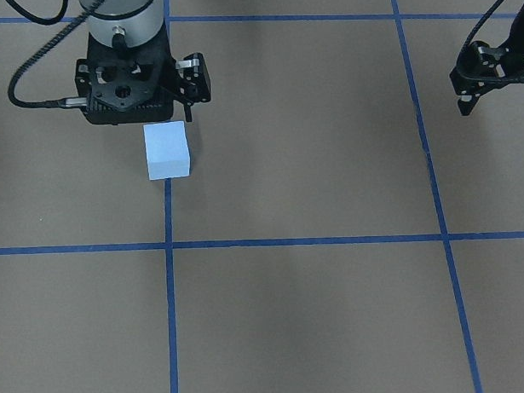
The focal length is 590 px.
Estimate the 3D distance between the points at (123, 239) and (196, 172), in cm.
14.5
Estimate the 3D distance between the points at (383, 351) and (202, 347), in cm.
24.3
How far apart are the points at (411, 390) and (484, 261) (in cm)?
22.0
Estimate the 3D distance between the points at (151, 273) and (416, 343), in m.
0.37
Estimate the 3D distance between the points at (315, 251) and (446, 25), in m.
0.48
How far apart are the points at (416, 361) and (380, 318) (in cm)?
6.9
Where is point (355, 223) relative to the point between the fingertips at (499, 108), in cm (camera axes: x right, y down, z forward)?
-12.9, 15.0, 16.6
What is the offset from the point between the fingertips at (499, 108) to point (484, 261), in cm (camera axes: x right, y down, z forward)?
5.3, 20.3, 15.3
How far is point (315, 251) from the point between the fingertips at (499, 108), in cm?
30.6
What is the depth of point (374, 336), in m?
0.80
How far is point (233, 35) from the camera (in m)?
1.00
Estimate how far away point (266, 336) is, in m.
0.79
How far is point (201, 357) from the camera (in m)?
0.78
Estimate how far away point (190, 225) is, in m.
0.85
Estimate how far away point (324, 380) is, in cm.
77.0
